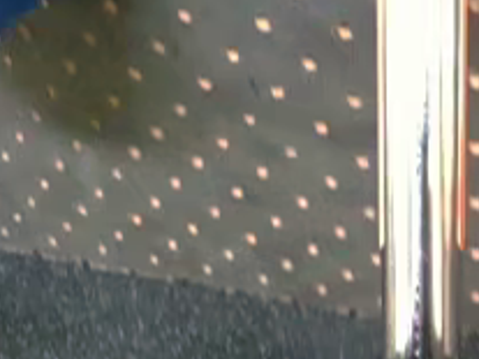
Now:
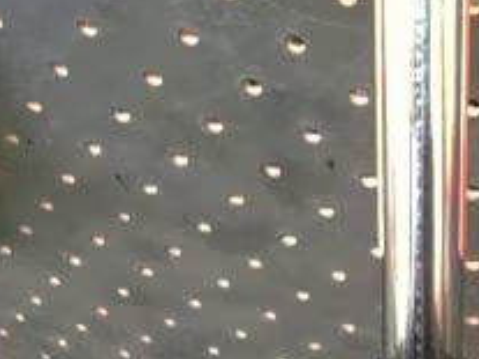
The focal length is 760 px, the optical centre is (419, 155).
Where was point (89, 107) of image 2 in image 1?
[234, 16]
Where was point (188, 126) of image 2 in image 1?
[322, 33]
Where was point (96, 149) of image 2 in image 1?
[234, 56]
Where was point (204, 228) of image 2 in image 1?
[321, 129]
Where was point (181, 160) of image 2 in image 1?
[310, 66]
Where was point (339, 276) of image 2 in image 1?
hidden
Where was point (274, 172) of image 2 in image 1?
hidden
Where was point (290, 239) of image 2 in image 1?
hidden
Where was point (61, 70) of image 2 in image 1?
out of view
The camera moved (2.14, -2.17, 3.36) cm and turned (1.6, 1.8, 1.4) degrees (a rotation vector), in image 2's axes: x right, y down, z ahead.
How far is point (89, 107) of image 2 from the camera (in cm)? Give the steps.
Match in image 1: (234, 16)
Lens distortion: small
Corrected for the turn = (234, 16) rotated by (-1.6, -1.8, -1.4) degrees = (206, 42)
Disparity in x = 206 - 89 = 117 px
Pixels from centre = 206 - 419 = -213 px
Depth = (focal length * move right - pixels from centre * move ahead) / disparity = (760 * 2.14 - (-213) * 3.36) / 117 = (1626.4 - (-715.68)) / 117 = 2342.08 / 117 = 20.0 cm
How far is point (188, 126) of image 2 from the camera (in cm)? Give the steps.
Match in image 1: (322, 33)
Lens distortion: small
Corrected for the turn = (322, 33) rotated by (-1.6, -1.8, -1.4) degrees = (295, 57)
Disparity in x = 295 - 188 = 107 px
Pixels from centre = 295 - 419 = -124 px
Depth = (focal length * move right - pixels from centre * move ahead) / disparity = (760 * 2.14 - (-124) * 3.36) / 107 = (1626.4 - (-416.64)) / 107 = 2043.04 / 107 = 19.1 cm
